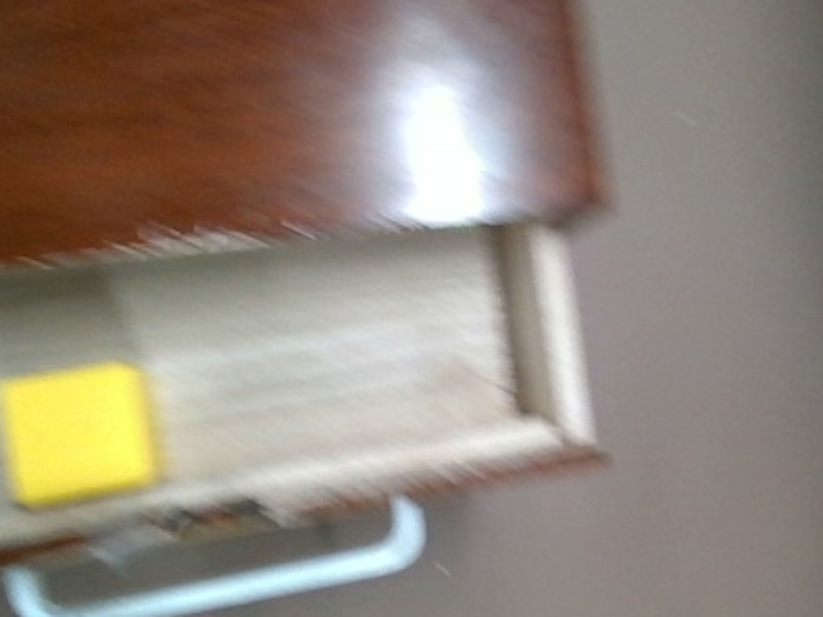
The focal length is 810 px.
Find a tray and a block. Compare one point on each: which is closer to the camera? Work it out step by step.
Tray: pixel (542, 361), depth ≈ 37.9 cm
Block: pixel (78, 434), depth ≈ 32.1 cm
Compare the depths: 32.1 < 37.9
Answer: block
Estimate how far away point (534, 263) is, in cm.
37.1
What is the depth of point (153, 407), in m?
0.362
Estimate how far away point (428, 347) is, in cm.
39.6
